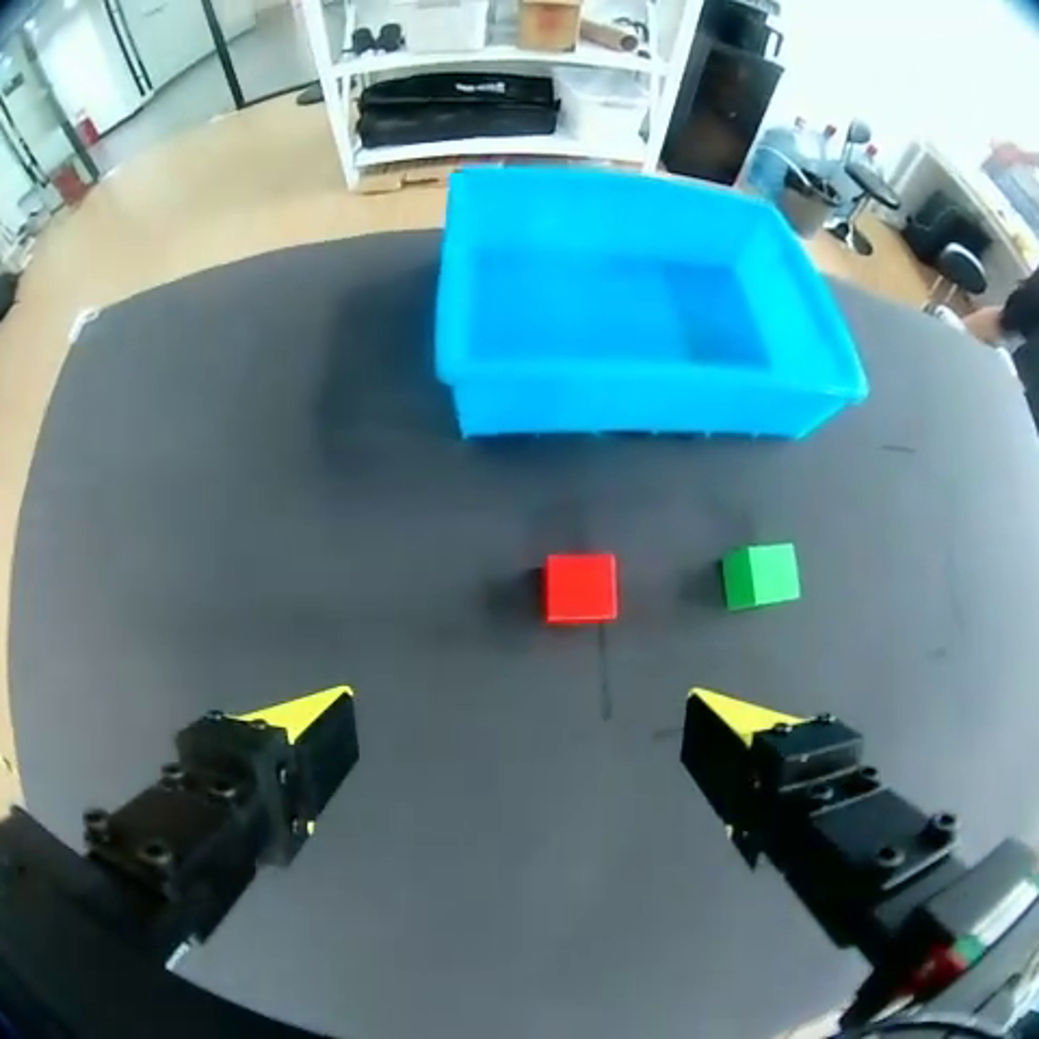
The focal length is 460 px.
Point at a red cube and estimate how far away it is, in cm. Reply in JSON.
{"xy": [581, 587], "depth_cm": 19.8}
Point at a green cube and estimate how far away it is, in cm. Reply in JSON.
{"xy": [758, 574], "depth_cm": 20.1}
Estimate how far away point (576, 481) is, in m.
0.241
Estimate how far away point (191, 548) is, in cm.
22.2
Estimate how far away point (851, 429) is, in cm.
26.1
